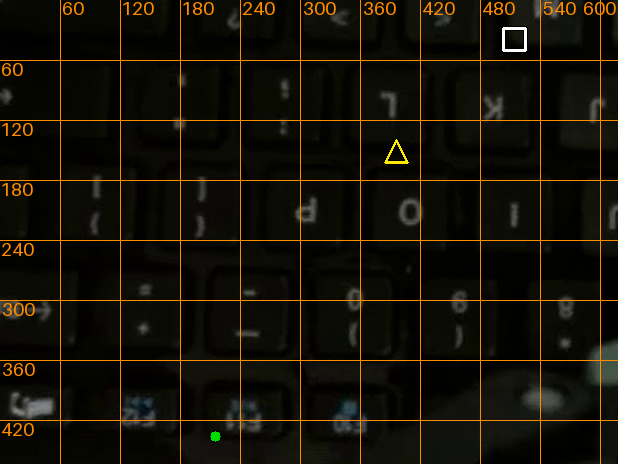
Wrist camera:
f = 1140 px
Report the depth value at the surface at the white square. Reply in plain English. Looks like 20.4 cm.
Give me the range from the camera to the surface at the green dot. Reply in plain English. Approximately 21.3 cm.
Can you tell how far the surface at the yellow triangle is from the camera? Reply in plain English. 21.0 cm, roughly.
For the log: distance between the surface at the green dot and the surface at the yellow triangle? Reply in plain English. About 6.1 cm apart.
